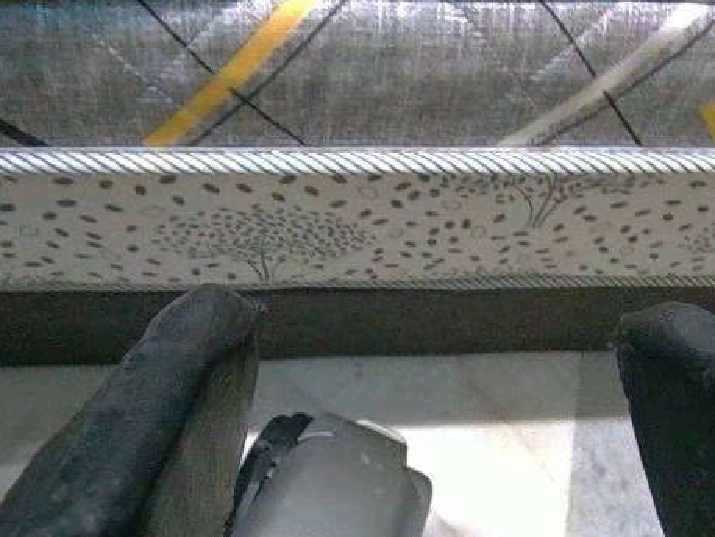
distant one of the spot at pixel (597, 395), the spot at pixel (106, 71):
spot at pixel (597, 395)
how much farther the spot at pixel (336, 272) is than the spot at pixel (456, 155) (inches):
4.0
measured depth of the spot at pixel (508, 478) (inches):
23.0
the spot at pixel (99, 217) depth (from camera) (inches):
11.5
the spot at pixel (106, 71)–the spot at pixel (475, 42) distance (inches):
5.1
